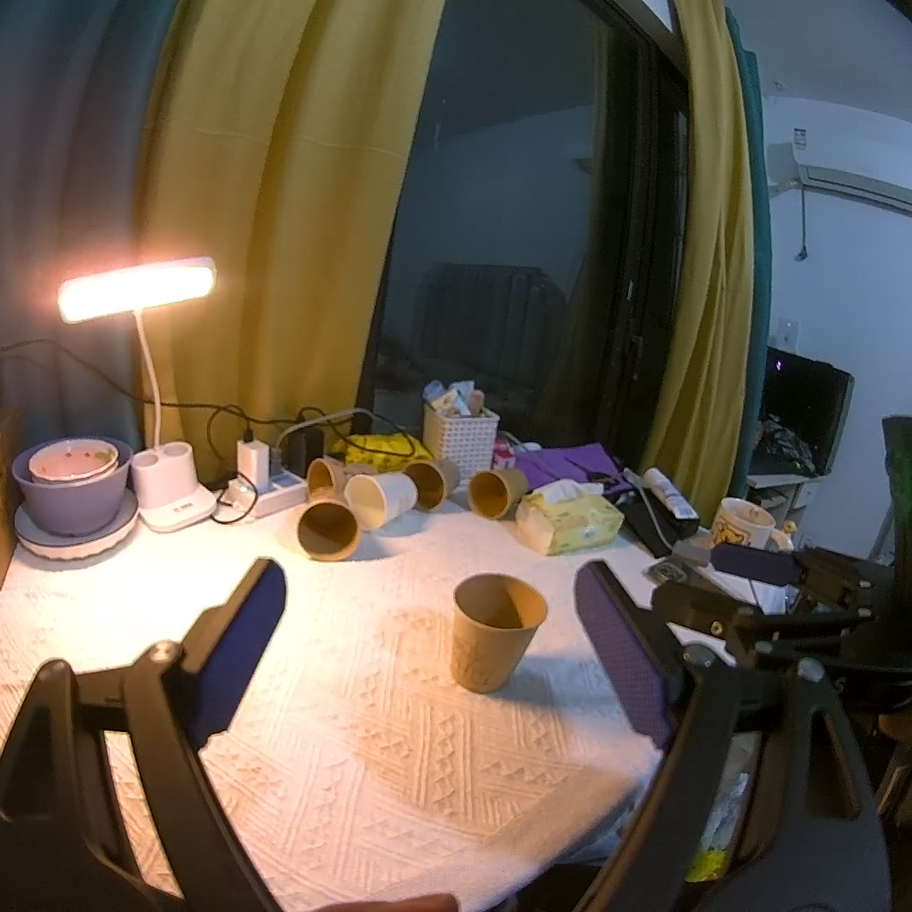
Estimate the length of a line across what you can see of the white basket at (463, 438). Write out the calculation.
Actual size: about 11.2 cm
Edges: (424, 443), (493, 448)
Size in pixels = sqrt((493 - 424)^2 + (448 - 443)^2) = 69 px
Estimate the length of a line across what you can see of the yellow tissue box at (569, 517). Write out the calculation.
Actual size: about 6.9 cm
Edges: (568, 552), (570, 499)
Size in pixels = sqrt((570 - 568)^2 + (552 - 499)^2) = 53 px
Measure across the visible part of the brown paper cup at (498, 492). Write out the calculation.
Actual size: about 6.9 cm
Edges: (498, 470), (498, 518)
Size in pixels = 518 - 470 = 48 px
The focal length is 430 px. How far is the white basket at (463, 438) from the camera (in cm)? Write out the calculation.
Depth = focal length * actual size / size in pixels = 430 * 11.2 / 69 = 69.8 cm
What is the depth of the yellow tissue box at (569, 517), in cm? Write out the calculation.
Depth = focal length * actual size / size in pixels = 430 * 6.9 / 53 = 56.0 cm
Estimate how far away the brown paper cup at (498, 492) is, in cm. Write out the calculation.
Depth = focal length * actual size / size in pixels = 430 * 6.9 / 48 = 61.8 cm
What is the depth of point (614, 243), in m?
1.092
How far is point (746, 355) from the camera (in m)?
0.960
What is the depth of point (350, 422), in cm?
68.4
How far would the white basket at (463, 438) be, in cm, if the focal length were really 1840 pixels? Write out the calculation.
Depth = focal length * actual size / size in pixels = 1840 * 11.2 / 69 = 298.7 cm
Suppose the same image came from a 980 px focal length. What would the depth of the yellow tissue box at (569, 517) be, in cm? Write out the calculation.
Depth = focal length * actual size / size in pixels = 980 * 6.9 / 53 = 127.6 cm
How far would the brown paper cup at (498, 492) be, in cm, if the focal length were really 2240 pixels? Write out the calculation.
Depth = focal length * actual size / size in pixels = 2240 * 6.9 / 48 = 322.0 cm
